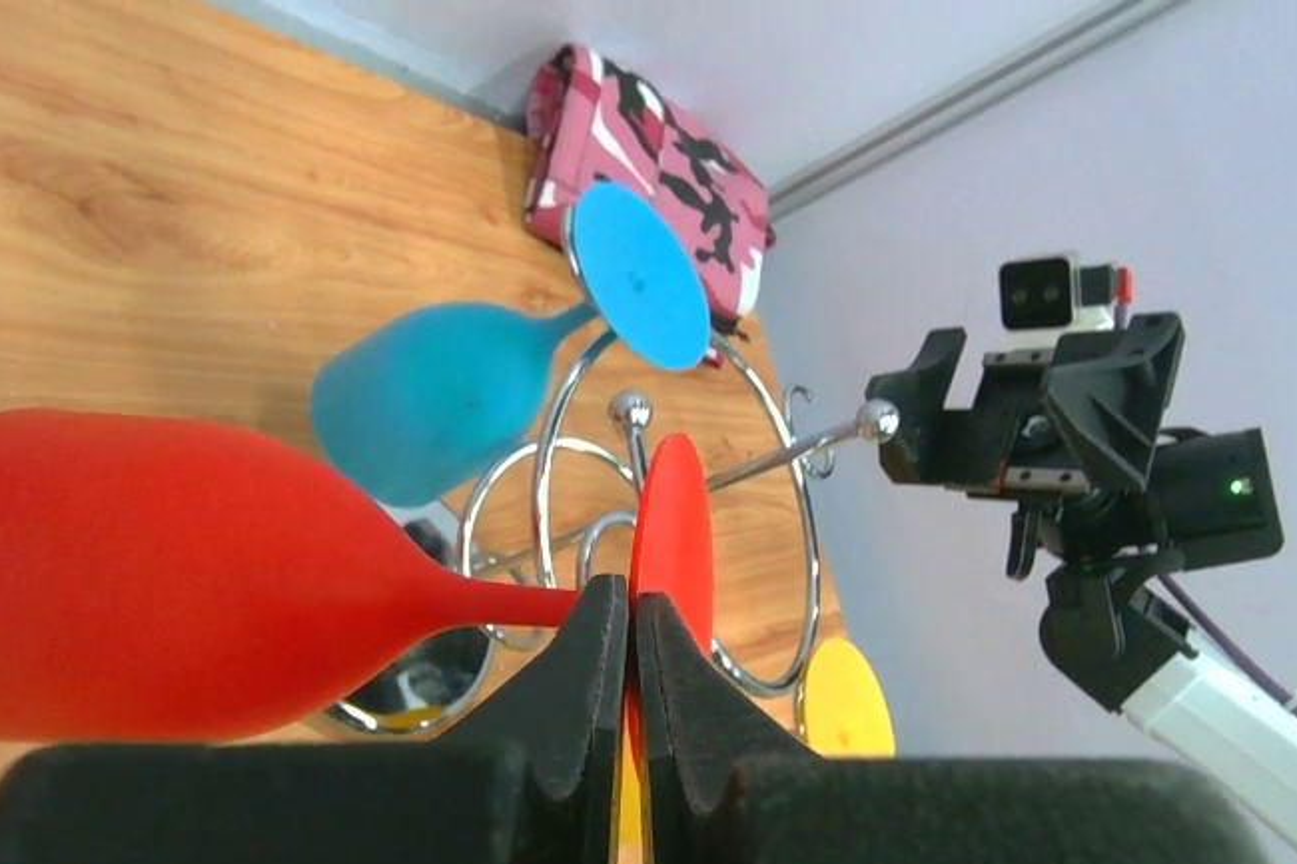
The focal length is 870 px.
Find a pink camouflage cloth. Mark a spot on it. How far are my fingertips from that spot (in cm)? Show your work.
Where the fingertips would meet: pixel (627, 595), depth ≈ 14.9 cm
Pink camouflage cloth: pixel (613, 134), depth ≈ 68.0 cm
Ahead = object depth - fingertip depth = 68.0 - 14.9 = 53.1 cm
Right of the fingertips ≈ -1.4 cm
Down from the fingertips ≈ -29.8 cm
Distance = √(ahead² + right² + down²) = √(53.1² + (-1.4)² + (-29.8)²) = 60.9 cm
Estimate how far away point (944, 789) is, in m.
0.033
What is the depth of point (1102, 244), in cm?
80.8
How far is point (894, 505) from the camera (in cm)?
93.7
